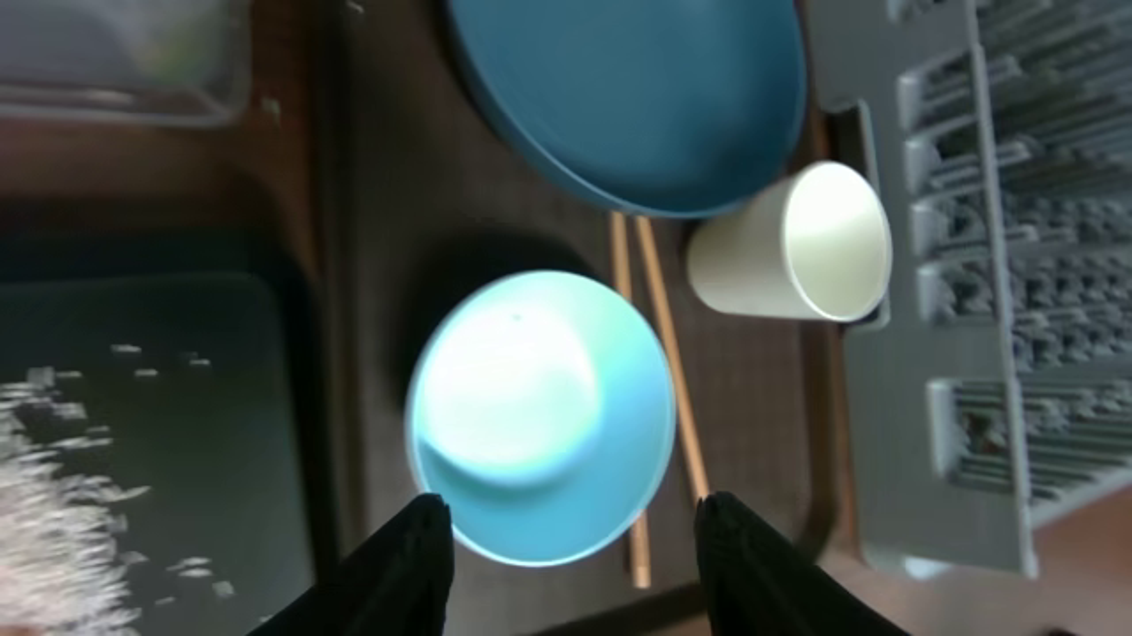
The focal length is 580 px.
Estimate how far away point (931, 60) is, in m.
0.34
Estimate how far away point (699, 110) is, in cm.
33.0
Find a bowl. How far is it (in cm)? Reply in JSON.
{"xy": [540, 421], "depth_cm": 28.2}
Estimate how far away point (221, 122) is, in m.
0.23
